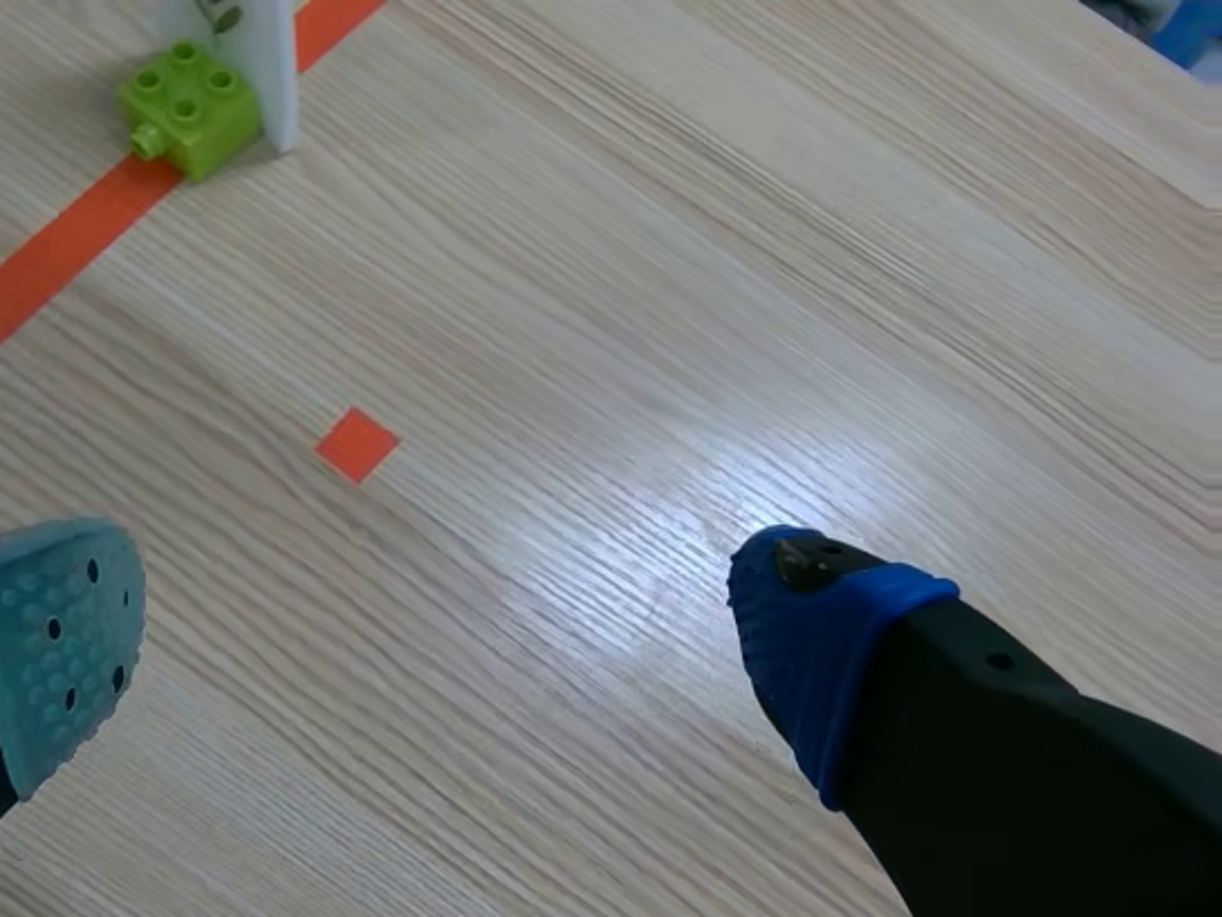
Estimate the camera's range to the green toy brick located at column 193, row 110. ~28.7 centimeters
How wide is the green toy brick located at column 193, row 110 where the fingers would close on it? ~4.3 centimeters
